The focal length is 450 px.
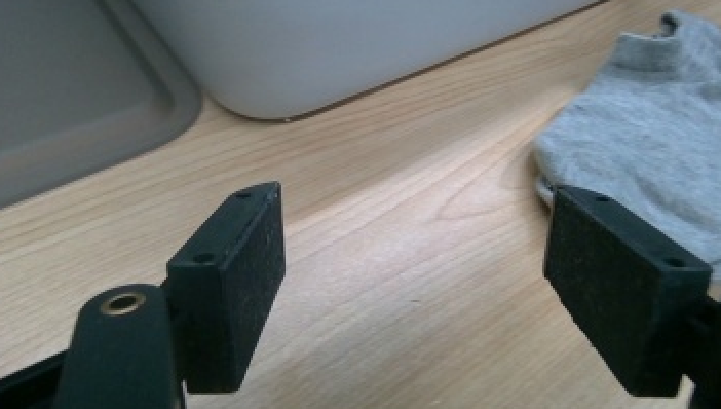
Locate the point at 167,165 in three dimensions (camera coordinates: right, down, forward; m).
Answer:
(-0.067, -0.014, 0.158)

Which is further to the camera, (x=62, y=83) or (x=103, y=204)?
(x=62, y=83)

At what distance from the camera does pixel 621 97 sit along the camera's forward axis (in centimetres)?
18.7

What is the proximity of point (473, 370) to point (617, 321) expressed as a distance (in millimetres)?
56

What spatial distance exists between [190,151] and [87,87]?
0.055 m

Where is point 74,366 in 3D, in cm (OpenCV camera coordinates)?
(-3.4, 1.9, 5.4)

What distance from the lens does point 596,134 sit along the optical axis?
17.6cm

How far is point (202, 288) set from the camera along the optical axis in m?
0.067

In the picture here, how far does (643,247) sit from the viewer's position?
2.75 inches

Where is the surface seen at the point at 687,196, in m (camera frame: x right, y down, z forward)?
(0.116, -0.003, 0.153)

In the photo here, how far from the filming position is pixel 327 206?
0.502 feet

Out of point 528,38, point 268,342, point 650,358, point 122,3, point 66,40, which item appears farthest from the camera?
point 528,38

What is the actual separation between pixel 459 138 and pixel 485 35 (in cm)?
6.8

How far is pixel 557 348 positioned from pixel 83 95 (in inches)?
7.45

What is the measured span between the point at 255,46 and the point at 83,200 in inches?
2.94

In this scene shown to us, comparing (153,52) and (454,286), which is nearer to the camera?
(454,286)

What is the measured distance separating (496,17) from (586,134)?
0.074 metres

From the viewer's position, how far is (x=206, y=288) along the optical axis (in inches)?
2.65

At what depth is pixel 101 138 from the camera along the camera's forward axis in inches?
6.32

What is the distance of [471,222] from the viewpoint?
6.06 inches

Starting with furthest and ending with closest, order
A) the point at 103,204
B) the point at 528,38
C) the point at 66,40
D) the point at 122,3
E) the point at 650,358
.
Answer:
the point at 528,38, the point at 122,3, the point at 66,40, the point at 103,204, the point at 650,358

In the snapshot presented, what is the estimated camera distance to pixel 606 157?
0.167 m

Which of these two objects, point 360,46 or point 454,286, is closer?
point 454,286
